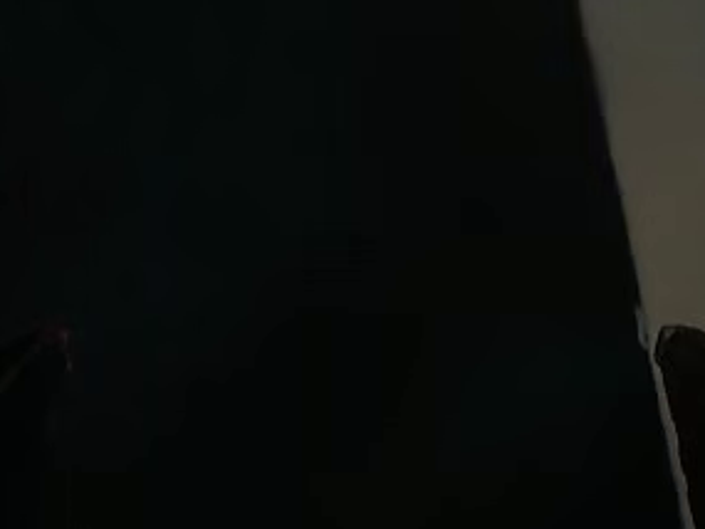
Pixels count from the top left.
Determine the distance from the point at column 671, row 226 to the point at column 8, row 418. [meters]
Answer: Estimated: 0.569 meters.
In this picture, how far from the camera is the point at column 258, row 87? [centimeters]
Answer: 59.2 centimeters.
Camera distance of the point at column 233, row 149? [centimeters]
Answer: Around 59.9 centimeters.
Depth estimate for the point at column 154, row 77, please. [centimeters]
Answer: It's roughly 60.3 centimeters from the lens.
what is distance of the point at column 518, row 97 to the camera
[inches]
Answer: Close to 22.0 inches.
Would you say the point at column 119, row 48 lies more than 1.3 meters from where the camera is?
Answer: no
